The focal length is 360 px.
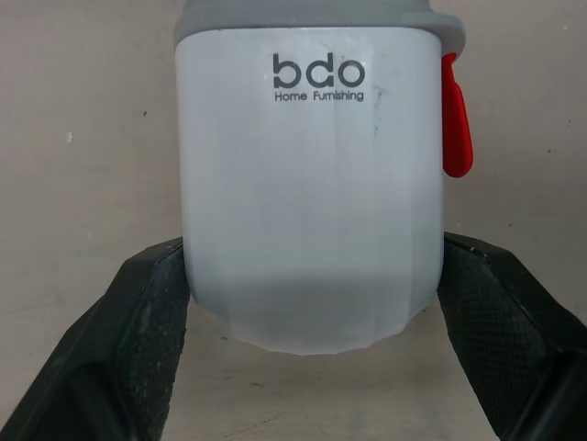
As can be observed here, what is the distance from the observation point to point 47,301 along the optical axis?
12.4 cm

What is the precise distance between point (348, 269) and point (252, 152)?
0.105 ft

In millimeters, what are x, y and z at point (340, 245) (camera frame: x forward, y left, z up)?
(76, -10, -6)

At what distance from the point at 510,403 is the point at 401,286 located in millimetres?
29

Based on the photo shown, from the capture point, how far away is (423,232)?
0.079m

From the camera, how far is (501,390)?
0.223 feet

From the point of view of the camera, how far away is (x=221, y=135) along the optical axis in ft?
0.254

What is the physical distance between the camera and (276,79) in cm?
7.4

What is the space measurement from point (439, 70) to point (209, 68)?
5.3 cm

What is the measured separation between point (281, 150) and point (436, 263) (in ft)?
0.142

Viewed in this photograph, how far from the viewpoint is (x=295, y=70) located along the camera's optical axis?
74 mm

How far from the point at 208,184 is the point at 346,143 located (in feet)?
0.101

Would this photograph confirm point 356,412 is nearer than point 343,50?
No

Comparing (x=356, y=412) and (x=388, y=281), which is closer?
(x=388, y=281)

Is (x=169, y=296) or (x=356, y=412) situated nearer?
(x=169, y=296)

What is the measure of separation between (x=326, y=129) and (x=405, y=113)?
18mm

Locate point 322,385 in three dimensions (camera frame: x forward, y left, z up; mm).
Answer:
(112, -9, -52)

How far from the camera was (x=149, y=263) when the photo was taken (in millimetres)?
76

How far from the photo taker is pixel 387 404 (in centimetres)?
10.8

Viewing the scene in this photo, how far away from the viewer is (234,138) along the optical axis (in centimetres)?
7.7

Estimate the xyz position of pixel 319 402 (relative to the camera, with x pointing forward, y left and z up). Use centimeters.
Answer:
(11.2, -0.8, -5.7)
